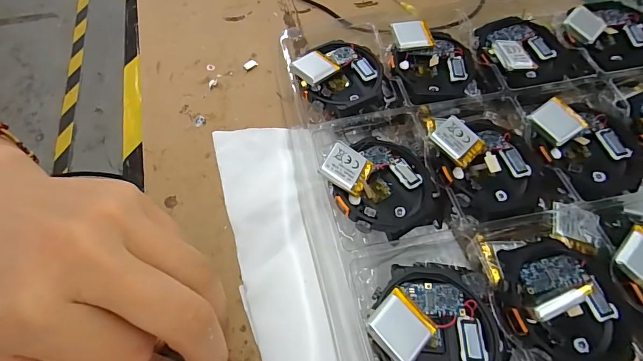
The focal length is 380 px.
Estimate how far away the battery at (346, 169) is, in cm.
19.0
